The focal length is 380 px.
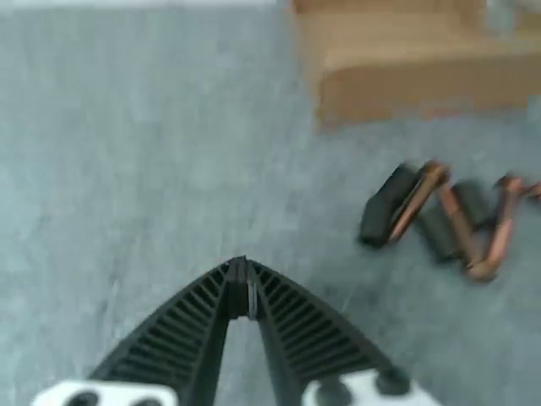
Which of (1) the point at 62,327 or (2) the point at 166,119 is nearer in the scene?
(1) the point at 62,327

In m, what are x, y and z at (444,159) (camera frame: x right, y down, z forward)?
(0.135, -0.034, 0.296)

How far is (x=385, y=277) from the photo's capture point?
24.0 cm

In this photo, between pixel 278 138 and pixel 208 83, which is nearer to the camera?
pixel 278 138

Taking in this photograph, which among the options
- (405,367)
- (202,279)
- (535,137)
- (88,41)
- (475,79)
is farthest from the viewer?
(88,41)

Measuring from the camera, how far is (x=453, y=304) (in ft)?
0.755

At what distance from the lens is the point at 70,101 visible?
33.5cm

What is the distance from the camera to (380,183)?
0.927 ft

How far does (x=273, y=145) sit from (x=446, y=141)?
0.139m

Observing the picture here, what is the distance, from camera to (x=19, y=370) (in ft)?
0.690

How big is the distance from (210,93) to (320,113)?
0.107 meters

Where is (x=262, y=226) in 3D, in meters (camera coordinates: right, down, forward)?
(-0.005, 0.016, 0.262)

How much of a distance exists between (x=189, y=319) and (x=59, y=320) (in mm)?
169

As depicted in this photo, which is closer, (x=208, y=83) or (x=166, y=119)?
(x=166, y=119)

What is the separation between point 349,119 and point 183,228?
0.155 meters

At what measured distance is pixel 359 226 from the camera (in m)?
0.262

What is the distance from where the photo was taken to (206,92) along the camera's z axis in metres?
0.342

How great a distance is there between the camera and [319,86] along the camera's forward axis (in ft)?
0.905

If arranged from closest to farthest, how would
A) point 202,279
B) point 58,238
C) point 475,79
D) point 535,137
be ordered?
point 202,279, point 58,238, point 475,79, point 535,137

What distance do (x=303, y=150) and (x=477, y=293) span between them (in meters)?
0.155

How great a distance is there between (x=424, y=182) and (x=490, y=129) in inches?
3.77

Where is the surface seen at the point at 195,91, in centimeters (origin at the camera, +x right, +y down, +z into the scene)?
(-6.6, -10.0, 34.3)

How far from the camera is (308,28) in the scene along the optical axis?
1.298ft
